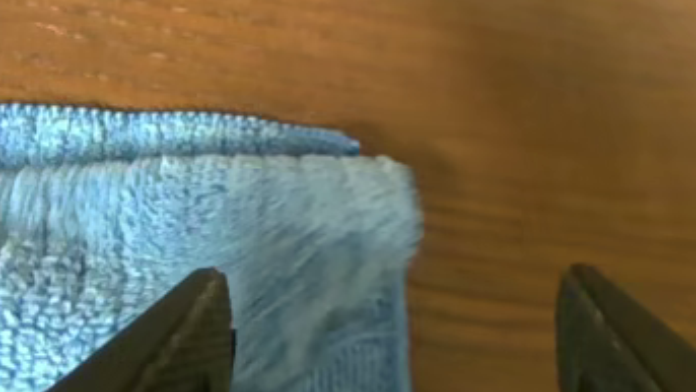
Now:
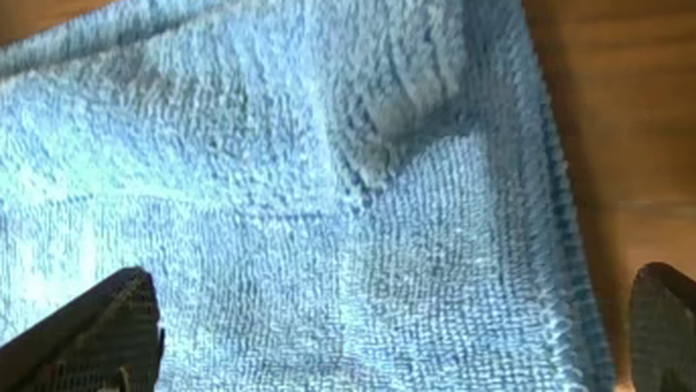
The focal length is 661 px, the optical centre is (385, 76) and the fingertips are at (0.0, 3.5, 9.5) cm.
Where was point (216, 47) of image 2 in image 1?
[48, 209]
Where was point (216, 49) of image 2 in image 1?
[48, 211]
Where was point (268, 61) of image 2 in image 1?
[136, 234]
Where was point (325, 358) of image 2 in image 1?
out of view
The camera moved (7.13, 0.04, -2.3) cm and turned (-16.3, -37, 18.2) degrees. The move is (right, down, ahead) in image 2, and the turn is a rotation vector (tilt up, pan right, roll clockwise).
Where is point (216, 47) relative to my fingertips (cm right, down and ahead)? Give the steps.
Same point in image 1: (48, 209)
Lens distortion: small
Corrected for the turn = (48, 209) rotated by (16.3, 37, -18.2) degrees = (522, 35)
Parallax in x = 522 − 216 = 306 px
Pixels from centre = 522 − 385 = 137 px
Depth = (focal length × move right − pixels from centre × move ahead) ÷ parallax = (661 × 7.13 − 137 × (-2.3)) ÷ 306 = (4712.93 − (-315.1)) ÷ 306 = 5028.03 ÷ 306 = 16.4 cm
Right of the camera = (x − centre x) × depth ÷ focal length = (216 − 385) × 16.4 ÷ 661 = -4.2 cm
Down from the camera = (y − centre y) × depth ÷ focal length = (47 − 76) × 16.4 ÷ 661 = -0.7 cm
Offset = (right, down, depth) − fingertips = (-4.2, -0.7, 16.4) − (0.0, 3.5, 9.5) = (-4.2, -4.2, 6.9) cm
Would closing now pinch that exact spot? no
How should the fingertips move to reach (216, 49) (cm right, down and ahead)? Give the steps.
Same point in image 1: (48, 211)
Lens distortion: small
Corrected for the turn = (48, 211) rotated by (16.3, 37, -18.2) degrees = (523, 37)
Parallax in x = 523 − 216 = 307 px
Pixels from centre = 523 − 385 = 138 px
Depth = (focal length × move right − pixels from centre × move ahead) ÷ parallax = (661 × 7.13 − 138 × (-2.3)) ÷ 307 = (4712.93 − (-317.4)) ÷ 307 = 5030.33 ÷ 307 = 16.4 cm
Right of the camera = (x − centre x) × depth ÷ focal length = (216 − 385) × 16.4 ÷ 661 = -4.2 cm
Down from the camera = (y − centre y) × depth ÷ focal length = (49 − 76) × 16.4 ÷ 661 = -0.7 cm
Offset = (right, down, depth) − fingertips = (-4.2, -0.7, 16.4) − (0.0, 3.5, 9.5) = (-4.2, -4.2, 6.9) cm
Would closing now pinch that exact spot? no
